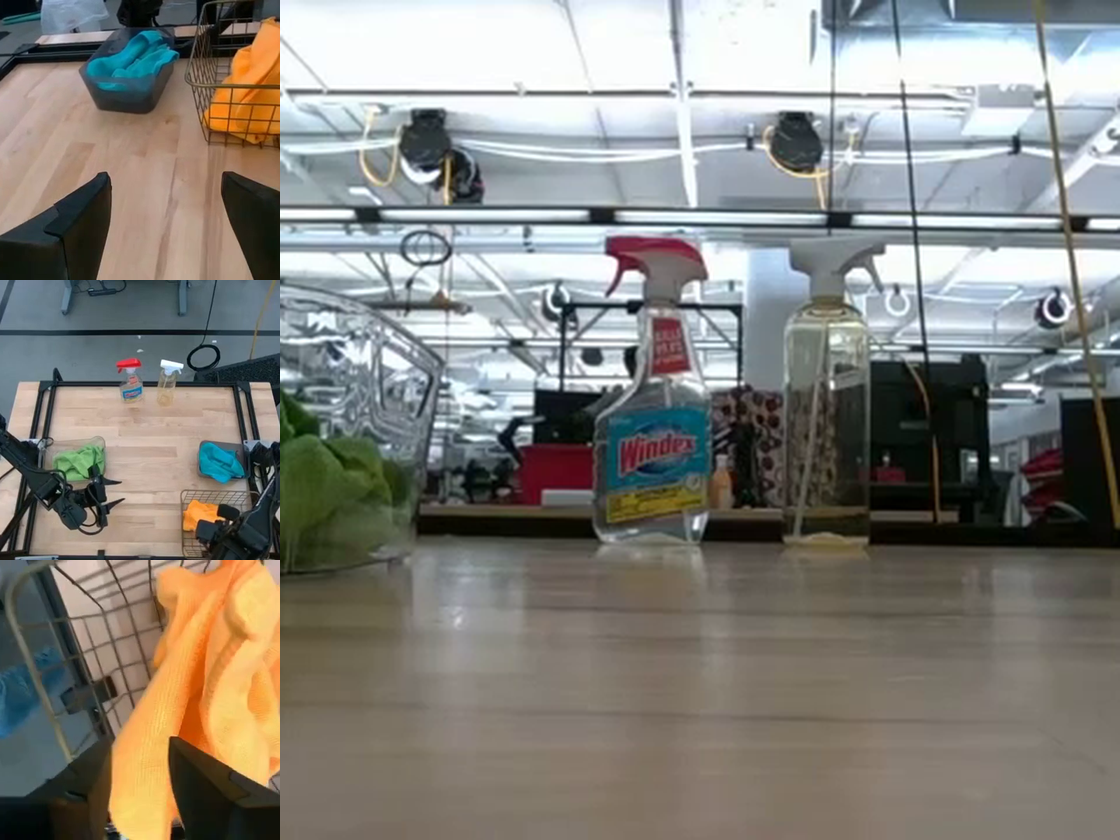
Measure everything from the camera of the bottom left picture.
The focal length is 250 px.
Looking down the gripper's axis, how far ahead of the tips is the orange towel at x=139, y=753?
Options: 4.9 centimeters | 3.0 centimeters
3.0 centimeters
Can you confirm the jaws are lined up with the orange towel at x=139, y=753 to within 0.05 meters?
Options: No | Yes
Yes
